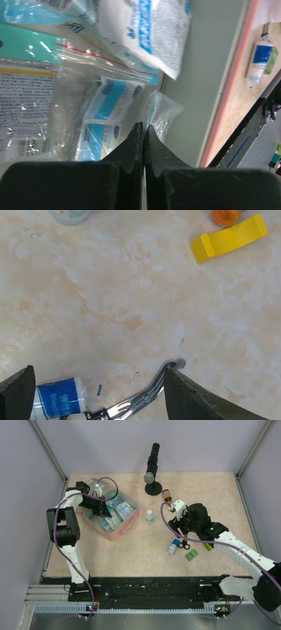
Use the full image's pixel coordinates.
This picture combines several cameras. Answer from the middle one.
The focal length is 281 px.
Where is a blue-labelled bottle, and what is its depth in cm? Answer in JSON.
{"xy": [58, 397], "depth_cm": 25.2}
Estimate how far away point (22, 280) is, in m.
0.28
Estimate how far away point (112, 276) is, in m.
0.29
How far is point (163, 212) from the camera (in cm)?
30.6
